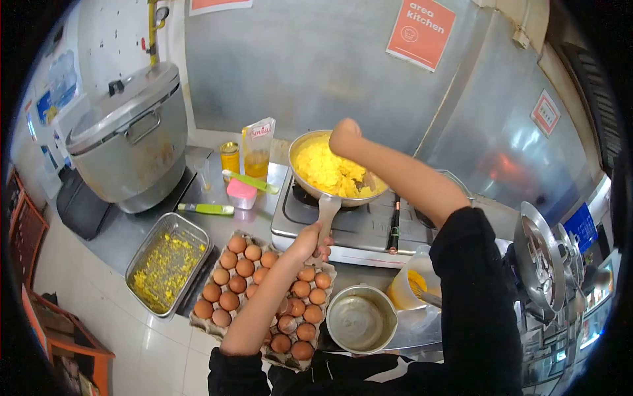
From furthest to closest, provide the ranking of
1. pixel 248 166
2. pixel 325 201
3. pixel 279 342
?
pixel 248 166
pixel 325 201
pixel 279 342

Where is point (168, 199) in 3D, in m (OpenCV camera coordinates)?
(-0.588, -0.014, 0.649)

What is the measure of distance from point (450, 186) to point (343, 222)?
37.8cm

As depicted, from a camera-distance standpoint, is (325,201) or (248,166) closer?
(325,201)

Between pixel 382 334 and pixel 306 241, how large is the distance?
38.7cm

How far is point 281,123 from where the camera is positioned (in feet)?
2.870

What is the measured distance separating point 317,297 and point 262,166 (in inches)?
18.58

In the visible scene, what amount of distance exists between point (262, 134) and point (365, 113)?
44.0 centimetres

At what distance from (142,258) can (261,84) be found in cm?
76.6

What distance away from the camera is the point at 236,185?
0.623 metres

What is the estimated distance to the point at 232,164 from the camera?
2.170 feet

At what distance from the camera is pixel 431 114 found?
0.699 metres

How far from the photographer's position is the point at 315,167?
1.954ft

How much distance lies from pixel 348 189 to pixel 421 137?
516 millimetres

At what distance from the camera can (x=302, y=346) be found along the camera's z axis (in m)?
0.364

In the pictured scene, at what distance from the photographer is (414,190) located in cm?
23.9

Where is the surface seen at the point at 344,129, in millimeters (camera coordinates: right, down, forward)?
(51, -134, 349)

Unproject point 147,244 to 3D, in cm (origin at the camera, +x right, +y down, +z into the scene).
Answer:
(-52.5, 12.9, 45.7)

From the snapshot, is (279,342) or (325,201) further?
(325,201)

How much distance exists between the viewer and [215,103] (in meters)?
0.759

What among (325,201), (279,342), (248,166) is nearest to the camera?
(279,342)

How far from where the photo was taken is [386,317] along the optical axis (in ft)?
1.605
